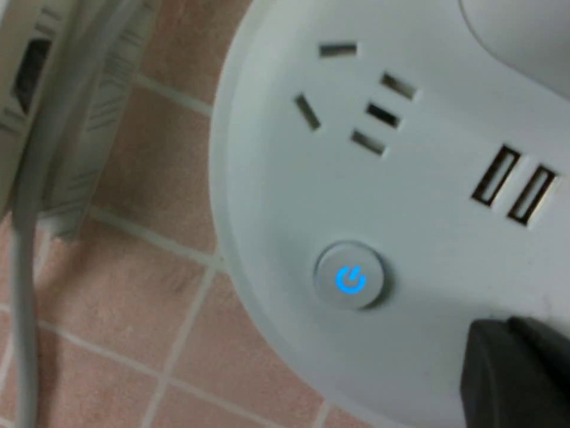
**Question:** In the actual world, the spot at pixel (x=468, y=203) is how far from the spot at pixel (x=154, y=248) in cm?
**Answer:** It's about 8.9 centimetres.

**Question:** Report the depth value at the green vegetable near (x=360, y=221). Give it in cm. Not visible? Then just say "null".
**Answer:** null

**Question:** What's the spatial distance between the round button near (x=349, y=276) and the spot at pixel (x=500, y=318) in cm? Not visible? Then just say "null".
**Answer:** About 3.5 centimetres apart.

